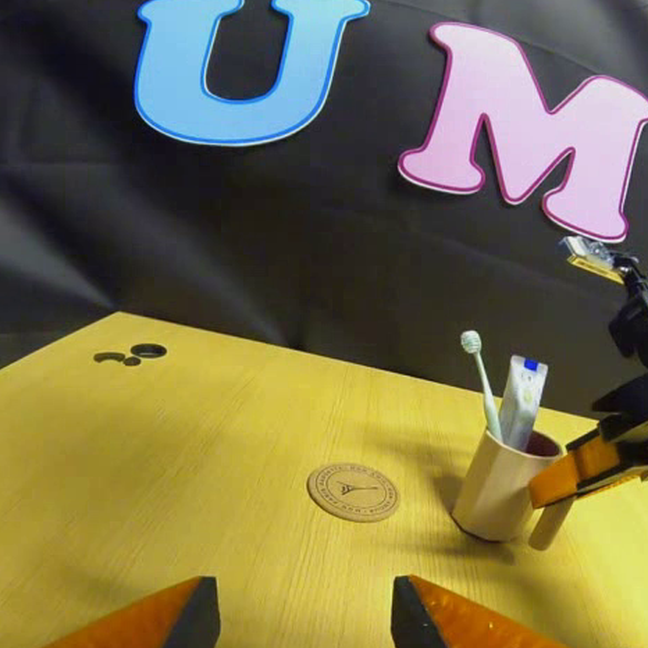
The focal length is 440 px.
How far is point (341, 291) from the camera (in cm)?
65.4
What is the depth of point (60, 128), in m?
0.506
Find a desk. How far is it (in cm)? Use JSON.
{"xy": [88, 490], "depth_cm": 32.7}
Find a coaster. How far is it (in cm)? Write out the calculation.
Location: (355, 490)
Opposite edges: (307, 483), (398, 501)
Apparent size = √((398 - 307)² + (501 - 483)²) = 93 px
Actual size ≈ 8.8 cm
Depth = focal length × actual size / apparent size = 440 × 8.8 / 93 = 41.6 cm
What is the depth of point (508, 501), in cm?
34.3
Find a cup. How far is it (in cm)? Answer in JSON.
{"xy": [499, 490], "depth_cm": 34.4}
